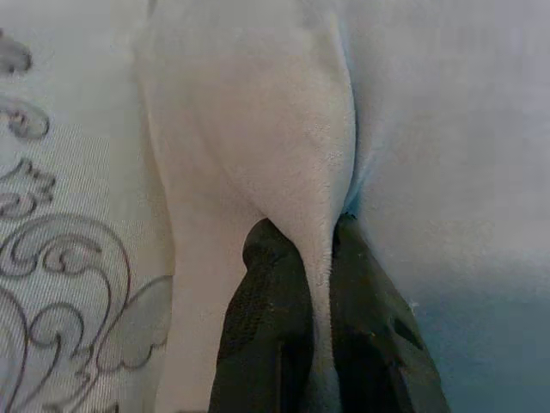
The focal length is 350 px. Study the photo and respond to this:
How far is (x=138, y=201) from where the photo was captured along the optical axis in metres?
0.14

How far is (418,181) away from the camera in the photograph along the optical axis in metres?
0.09

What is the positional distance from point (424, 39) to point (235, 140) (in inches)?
2.54

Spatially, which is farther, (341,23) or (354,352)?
(341,23)

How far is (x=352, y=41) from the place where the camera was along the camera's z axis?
0.345 ft

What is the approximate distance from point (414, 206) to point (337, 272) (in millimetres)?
34

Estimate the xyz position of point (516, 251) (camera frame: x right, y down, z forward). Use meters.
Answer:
(0.054, 0.010, 0.078)

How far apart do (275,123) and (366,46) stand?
4.1cm

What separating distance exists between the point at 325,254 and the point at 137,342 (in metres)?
0.09

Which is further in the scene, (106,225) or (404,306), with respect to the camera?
(106,225)

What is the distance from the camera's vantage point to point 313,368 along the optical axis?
0.218 ft

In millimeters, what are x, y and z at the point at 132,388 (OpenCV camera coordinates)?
(-52, 65, 124)

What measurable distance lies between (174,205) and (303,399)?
0.09 meters

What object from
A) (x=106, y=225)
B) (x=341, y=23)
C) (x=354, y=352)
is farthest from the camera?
(x=106, y=225)

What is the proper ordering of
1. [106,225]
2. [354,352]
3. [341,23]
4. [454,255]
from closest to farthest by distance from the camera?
[354,352] → [454,255] → [341,23] → [106,225]

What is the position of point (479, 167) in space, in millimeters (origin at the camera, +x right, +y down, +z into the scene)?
(53, -10, 91)

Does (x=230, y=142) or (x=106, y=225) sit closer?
(x=230, y=142)

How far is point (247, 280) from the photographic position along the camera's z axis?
70 mm

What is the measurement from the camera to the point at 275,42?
0.10m

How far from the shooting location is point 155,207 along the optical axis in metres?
0.14

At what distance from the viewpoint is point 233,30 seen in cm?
11.0

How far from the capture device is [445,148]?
0.09 metres

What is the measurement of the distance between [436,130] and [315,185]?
0.142 ft
